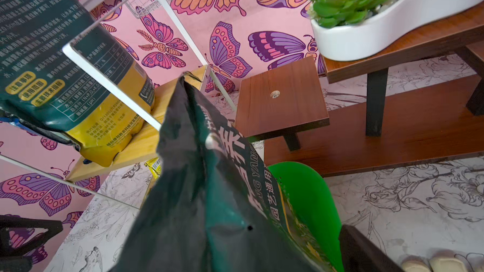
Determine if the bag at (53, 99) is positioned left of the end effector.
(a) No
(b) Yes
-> b
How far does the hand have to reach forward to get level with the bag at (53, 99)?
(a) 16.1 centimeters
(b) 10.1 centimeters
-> a
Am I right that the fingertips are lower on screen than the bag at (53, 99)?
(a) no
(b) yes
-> b
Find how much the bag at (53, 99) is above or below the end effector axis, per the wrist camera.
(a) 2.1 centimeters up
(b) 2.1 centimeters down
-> a
